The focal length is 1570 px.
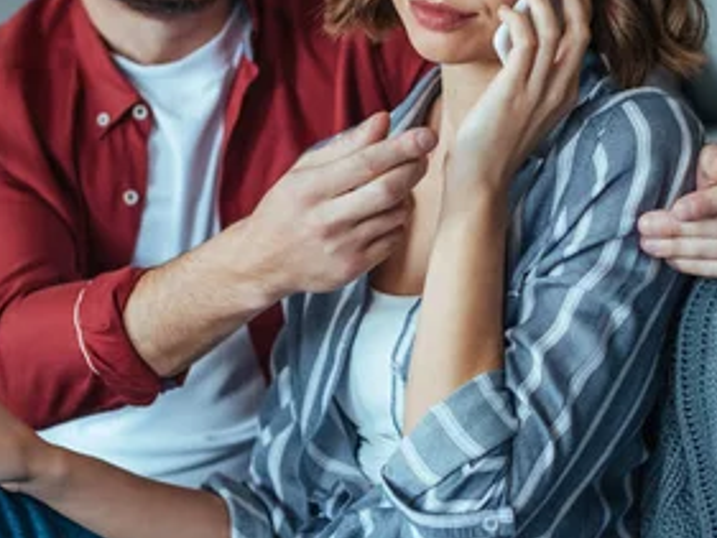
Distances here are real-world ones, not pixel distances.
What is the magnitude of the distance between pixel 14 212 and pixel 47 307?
0.48 feet

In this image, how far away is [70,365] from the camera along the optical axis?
140cm

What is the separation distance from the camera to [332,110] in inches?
64.1

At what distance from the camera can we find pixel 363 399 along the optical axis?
1164 mm

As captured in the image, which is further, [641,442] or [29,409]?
[29,409]

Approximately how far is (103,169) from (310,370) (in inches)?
18.1

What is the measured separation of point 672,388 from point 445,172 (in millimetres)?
221

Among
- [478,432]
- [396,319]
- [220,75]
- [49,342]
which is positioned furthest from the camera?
[220,75]

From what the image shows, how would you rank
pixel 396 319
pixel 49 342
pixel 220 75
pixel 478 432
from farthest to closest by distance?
pixel 220 75, pixel 49 342, pixel 396 319, pixel 478 432

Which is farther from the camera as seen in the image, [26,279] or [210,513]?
[26,279]

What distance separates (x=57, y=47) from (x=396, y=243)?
0.66 m

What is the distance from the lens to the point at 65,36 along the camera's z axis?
1688 millimetres

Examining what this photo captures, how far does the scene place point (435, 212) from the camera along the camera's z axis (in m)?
1.19

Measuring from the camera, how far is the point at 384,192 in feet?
3.55

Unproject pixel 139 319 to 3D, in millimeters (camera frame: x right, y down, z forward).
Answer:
(-185, 43, 1329)

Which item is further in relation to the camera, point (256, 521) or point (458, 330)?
point (256, 521)

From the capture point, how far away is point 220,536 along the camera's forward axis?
1227 mm

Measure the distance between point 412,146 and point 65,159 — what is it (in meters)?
0.61

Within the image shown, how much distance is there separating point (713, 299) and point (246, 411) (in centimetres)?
62

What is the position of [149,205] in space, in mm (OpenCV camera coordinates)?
(-214, -65, 1604)

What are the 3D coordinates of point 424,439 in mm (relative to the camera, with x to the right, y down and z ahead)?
(41, 106, 983)

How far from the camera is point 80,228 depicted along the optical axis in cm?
157

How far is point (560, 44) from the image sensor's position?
3.47 ft
